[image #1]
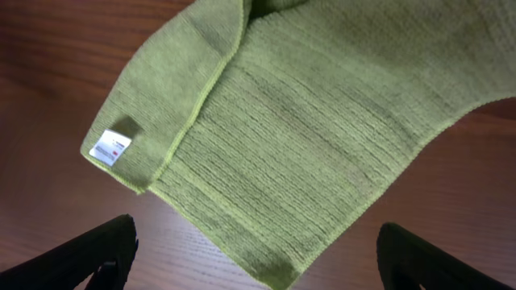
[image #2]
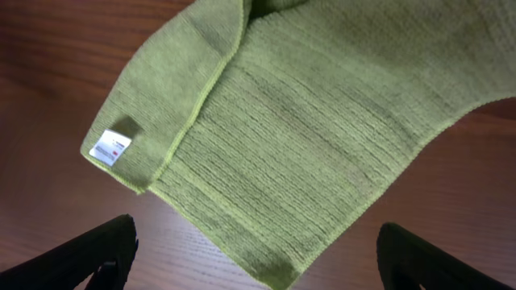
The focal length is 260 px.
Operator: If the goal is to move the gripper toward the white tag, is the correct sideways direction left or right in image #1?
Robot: left
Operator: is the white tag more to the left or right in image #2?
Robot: left
